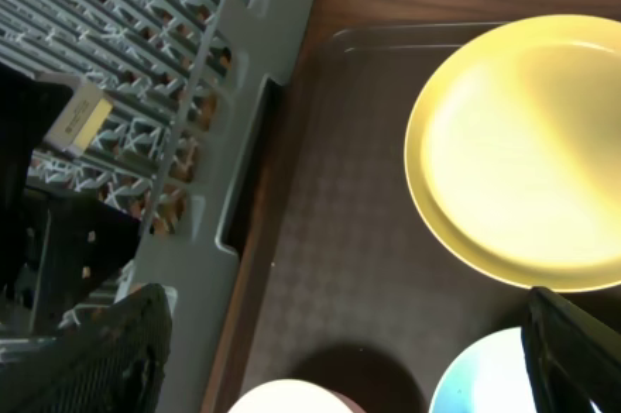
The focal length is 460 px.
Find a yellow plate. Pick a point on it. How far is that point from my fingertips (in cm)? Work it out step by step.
Where the fingertips would meet: at (339, 326), depth ≈ 9.5 cm
Yellow plate: at (568, 148), depth ≈ 29.8 cm
Ahead = object depth - fingertip depth = 29.8 - 9.5 = 20.3 cm
Right of the fingertips ≈ 14.9 cm
Down from the fingertips ≈ -4.1 cm
Total distance = √(ahead² + right² + down²) = √(20.3² + 14.9² + (-4.1)²) = 25.5 cm
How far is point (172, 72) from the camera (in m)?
0.455
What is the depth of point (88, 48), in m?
0.496
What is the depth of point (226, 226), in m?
0.361
